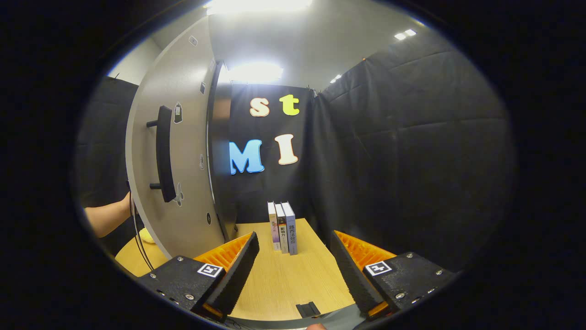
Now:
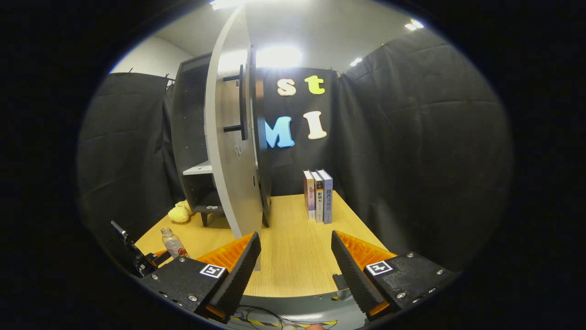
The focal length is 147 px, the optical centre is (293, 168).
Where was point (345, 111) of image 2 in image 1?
[319, 134]
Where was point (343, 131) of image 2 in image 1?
[315, 156]
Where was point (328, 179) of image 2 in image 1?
[291, 216]
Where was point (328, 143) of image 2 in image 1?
[300, 169]
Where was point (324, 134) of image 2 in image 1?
[295, 159]
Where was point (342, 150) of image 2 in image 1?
[313, 175]
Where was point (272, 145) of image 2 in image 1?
[241, 169]
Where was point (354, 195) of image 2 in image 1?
[325, 224]
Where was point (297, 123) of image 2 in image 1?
[268, 146]
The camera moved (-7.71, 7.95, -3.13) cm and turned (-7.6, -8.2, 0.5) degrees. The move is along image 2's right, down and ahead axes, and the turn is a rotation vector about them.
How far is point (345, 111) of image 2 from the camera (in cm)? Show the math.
Same point in image 1: (319, 134)
Lens distortion: too large to triangulate
Estimated depth ≈ 113.8 cm
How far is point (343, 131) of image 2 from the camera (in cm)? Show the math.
Same point in image 1: (315, 156)
Lens distortion: too large to triangulate
Estimated depth ≈ 117.0 cm
